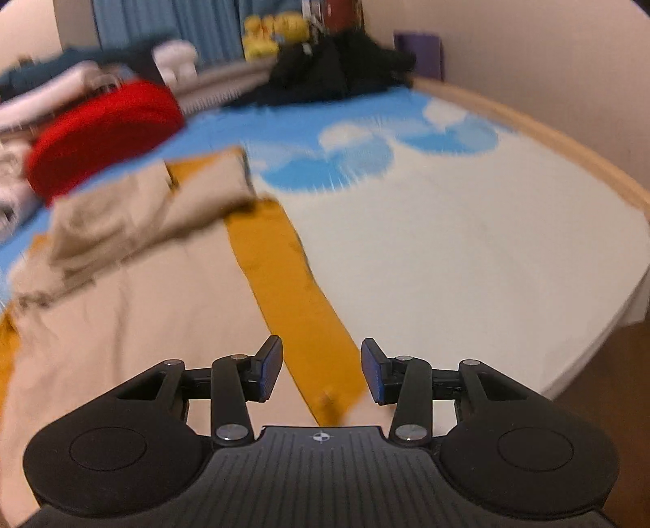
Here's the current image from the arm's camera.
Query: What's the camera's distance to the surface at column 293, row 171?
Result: 55 cm
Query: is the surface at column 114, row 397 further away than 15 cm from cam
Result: Nope
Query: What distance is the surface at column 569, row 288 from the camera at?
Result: 29 cm
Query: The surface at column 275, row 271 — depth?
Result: 35 cm
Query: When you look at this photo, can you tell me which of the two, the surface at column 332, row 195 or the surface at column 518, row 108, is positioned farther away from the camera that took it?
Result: The surface at column 518, row 108
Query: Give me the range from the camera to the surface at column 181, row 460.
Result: 5 cm
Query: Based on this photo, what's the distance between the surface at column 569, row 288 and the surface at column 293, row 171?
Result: 49 cm
